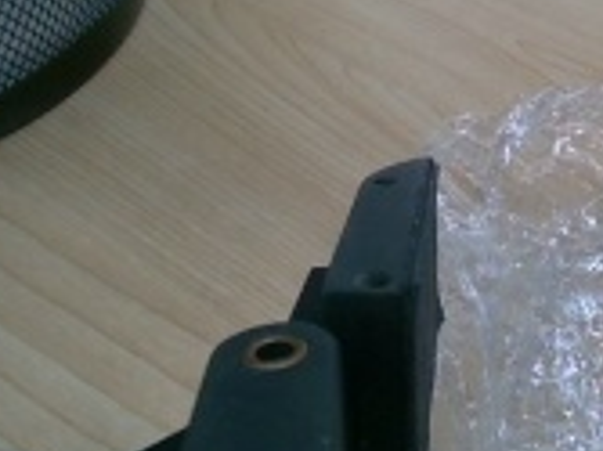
How far is the point at (84, 41) from where the picture was taken in centimeters? Number only.

24

How much greater is the camera distance to the point at (380, 95) than to the point at (391, 449) in centimeters? Number only.

17

Guess how far the point at (453, 261) is from the lens. In centimeters, please. Number only.

20

Give me the depth of the point at (5, 427). In centimeters, please. Number only.

19

What's the camera depth reading for the point at (200, 355) in centimeters? Number only.

19

what's the real distance the point at (200, 355) to the point at (113, 268)
In centimeters, please. Number only.

3

Let me know the depth of the point at (113, 268). In centimeters, please. Number only.

21

